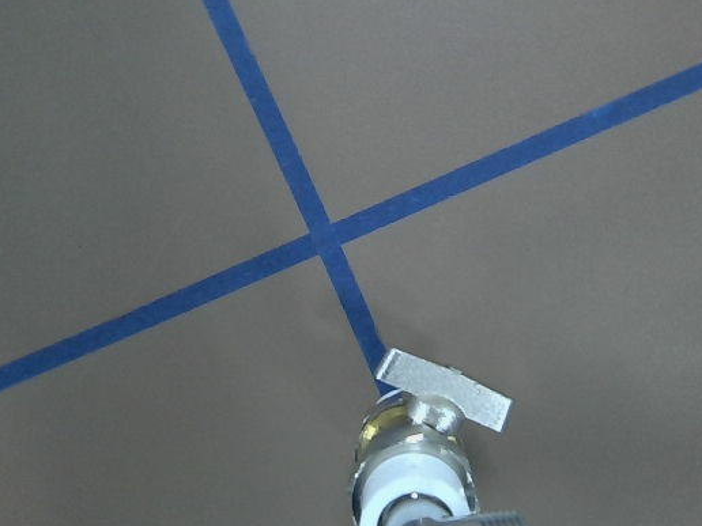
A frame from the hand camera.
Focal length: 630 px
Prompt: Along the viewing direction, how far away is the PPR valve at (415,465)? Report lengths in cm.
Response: 19.2 cm

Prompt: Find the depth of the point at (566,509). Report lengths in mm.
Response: 269 mm

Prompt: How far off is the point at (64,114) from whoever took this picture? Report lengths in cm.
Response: 27.0 cm

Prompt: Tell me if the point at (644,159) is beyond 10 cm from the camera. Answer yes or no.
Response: yes

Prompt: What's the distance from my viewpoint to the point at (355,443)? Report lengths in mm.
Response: 272 mm

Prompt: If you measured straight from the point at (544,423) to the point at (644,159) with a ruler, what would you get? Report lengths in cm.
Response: 11.9 cm

